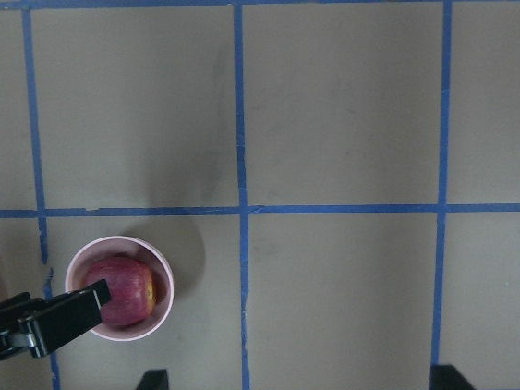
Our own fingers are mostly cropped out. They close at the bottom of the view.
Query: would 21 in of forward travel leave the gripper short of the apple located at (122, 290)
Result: nope
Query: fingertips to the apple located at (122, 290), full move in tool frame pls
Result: left: 16.9 cm, down: 4.7 cm and forward: 30.0 cm
